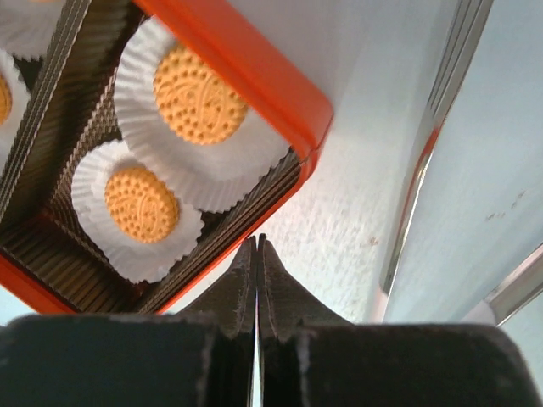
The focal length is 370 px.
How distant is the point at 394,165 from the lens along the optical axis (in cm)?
17.9

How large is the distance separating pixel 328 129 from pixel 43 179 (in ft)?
0.57

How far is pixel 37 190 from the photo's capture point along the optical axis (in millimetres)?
221

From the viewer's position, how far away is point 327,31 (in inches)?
6.19

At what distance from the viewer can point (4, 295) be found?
339 millimetres

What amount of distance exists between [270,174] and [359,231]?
61mm

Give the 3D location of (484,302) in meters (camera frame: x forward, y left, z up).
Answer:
(0.201, -0.116, -0.054)

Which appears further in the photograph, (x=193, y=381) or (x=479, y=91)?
(x=479, y=91)

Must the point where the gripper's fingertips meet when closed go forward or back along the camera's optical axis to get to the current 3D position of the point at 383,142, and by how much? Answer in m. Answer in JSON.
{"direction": "forward", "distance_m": 0.026}

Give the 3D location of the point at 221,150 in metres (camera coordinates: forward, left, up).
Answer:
(0.191, 0.026, 0.028)

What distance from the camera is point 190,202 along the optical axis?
19.8cm

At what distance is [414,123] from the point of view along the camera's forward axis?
6.58 inches

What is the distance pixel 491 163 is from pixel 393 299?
0.10 metres

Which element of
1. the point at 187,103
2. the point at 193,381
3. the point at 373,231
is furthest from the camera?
the point at 373,231

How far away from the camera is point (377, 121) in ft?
0.56

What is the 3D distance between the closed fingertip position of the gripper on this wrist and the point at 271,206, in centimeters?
2.2

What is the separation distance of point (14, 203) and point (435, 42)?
0.24 m

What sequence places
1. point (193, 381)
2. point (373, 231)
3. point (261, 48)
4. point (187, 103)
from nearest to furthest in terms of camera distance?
point (193, 381)
point (261, 48)
point (187, 103)
point (373, 231)

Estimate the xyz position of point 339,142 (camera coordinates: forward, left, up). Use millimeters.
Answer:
(180, -33, 30)

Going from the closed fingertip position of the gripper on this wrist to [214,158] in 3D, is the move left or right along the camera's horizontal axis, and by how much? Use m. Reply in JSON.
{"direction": "left", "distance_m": 0.025}

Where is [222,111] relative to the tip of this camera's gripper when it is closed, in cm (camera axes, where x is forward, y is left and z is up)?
(2.4, 1.7, 6.1)

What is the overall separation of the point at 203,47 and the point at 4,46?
0.435 feet

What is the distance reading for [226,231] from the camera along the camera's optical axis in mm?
191

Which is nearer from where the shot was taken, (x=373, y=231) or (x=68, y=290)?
(x=373, y=231)

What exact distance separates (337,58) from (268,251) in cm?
9.3

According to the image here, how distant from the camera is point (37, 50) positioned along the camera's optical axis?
7.07 inches
